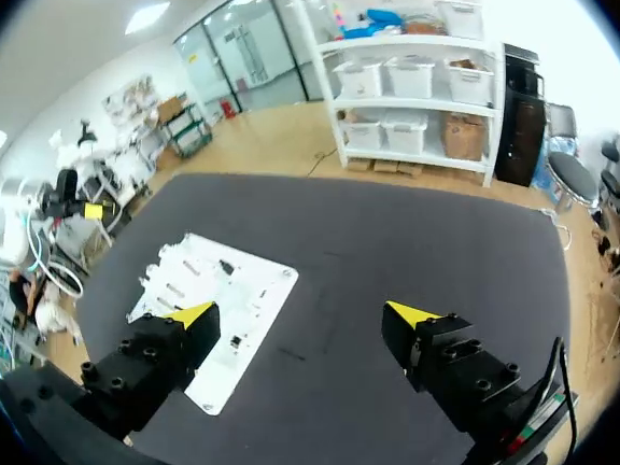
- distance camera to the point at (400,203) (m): 0.380
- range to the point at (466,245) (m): 0.288
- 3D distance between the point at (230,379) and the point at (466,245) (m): 0.390
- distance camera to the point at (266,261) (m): 0.368
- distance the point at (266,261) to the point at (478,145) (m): 1.397
